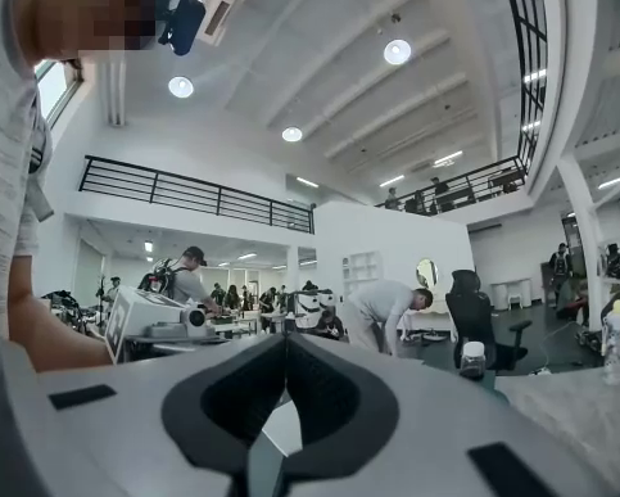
### Along the viewing direction, how far away is the point at (317, 69)? Use m. Leave out the unit.
3.62

### Where along the depth axis is the point at (288, 193), counting from the camera? Use m. Leave out the unit.
5.95

### Which has the larger depth value, the point at (253, 271) or the point at (333, 329)?
point at (253, 271)

### Please compare the point at (438, 344) and the point at (304, 121) and say which is nearer to the camera.
point at (438, 344)

### Q: distance between the point at (288, 193) and the point at (253, 271)? Use m. Leave out the unit.
2.87

### From this vantage point, how far off is the point at (275, 198)? Use m. Leave out the unit.
5.41

### Let me check the distance from the point at (304, 121) to the point at (275, 198). Use m. Leave out the unit.
2.61

